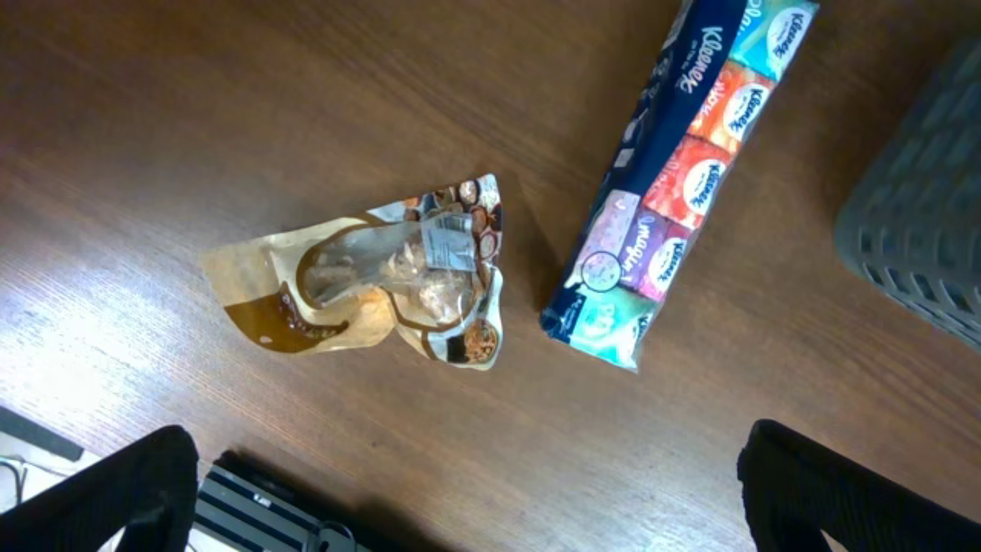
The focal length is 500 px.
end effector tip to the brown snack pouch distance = 27.5 cm
